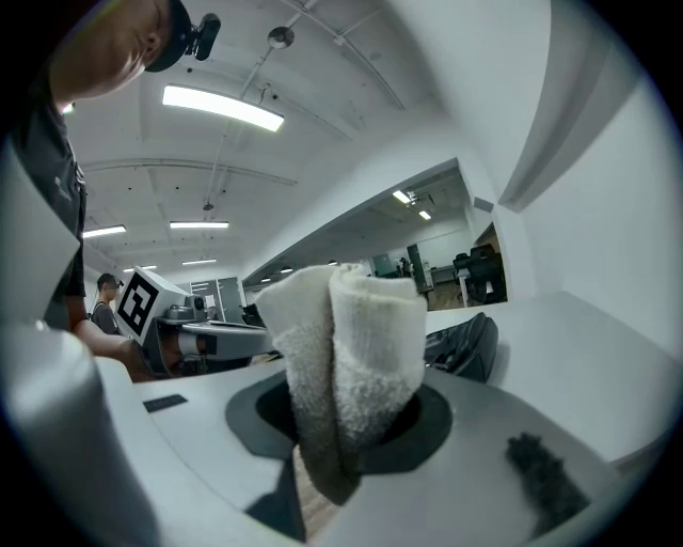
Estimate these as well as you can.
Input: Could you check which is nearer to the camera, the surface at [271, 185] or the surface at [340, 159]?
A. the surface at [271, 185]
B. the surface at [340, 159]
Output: B
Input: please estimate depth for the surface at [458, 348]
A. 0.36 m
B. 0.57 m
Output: A
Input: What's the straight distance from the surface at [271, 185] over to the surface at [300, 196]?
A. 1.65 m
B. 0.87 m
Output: B
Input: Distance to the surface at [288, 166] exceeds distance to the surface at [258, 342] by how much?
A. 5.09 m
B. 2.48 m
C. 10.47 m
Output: B
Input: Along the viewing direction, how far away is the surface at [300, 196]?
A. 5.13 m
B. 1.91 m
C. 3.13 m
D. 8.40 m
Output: C
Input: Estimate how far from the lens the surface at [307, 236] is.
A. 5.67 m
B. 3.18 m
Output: B
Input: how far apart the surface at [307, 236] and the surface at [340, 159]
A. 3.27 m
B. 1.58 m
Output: B
